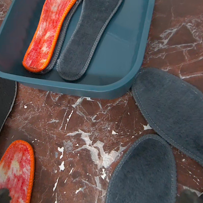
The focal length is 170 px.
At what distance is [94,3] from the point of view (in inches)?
13.21

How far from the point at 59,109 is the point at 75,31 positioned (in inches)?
5.76

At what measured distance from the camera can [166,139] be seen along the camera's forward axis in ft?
0.782

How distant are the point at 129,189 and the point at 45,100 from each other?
0.193 meters

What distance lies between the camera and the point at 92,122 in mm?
274

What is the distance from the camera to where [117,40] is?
0.307m

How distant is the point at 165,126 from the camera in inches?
9.56

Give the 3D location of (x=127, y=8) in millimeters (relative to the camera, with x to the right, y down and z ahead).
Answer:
(49, -165, 324)

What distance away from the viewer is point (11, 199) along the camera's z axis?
252mm

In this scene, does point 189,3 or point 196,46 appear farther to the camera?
point 189,3

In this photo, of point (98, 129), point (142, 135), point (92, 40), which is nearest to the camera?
point (142, 135)

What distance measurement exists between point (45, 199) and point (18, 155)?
8.0cm

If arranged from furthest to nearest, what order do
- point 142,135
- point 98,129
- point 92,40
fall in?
point 92,40 > point 98,129 > point 142,135

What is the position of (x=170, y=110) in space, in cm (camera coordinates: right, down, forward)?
(9.9, 1.2, 24.9)

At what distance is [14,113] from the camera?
1.014 ft

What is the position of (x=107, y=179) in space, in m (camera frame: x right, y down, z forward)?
(0.008, 0.103, 0.242)

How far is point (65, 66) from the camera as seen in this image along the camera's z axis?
1.001 ft

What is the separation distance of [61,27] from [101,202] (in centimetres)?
29.3

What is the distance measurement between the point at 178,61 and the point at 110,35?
12.5 cm

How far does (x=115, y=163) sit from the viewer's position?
247 mm

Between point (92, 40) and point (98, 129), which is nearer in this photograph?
point (98, 129)

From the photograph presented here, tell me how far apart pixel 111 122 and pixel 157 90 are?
0.276ft

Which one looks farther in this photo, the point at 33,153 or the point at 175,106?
the point at 33,153
